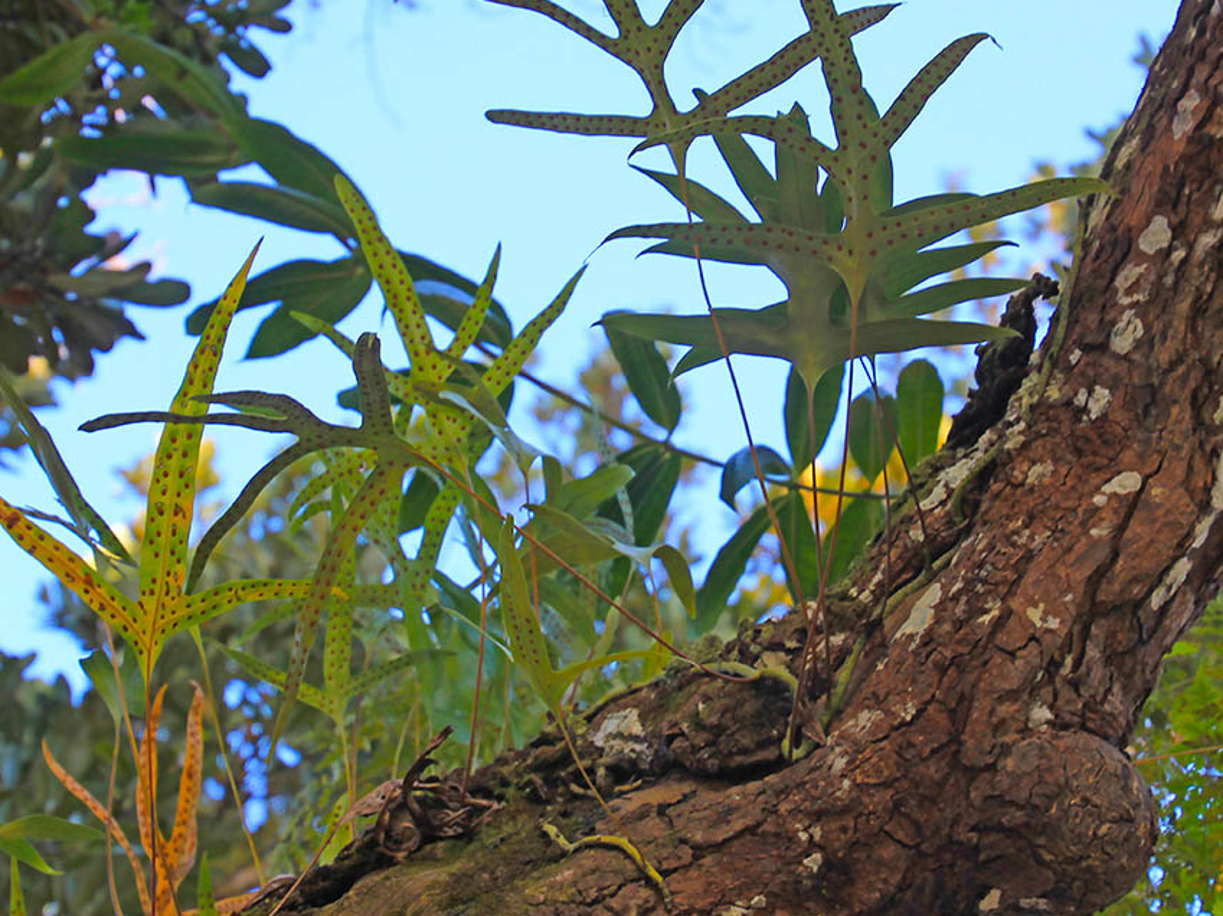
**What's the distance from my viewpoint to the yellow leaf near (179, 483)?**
99.5 cm

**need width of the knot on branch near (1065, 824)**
10.5 cm

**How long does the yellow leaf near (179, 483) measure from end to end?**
25.9 cm

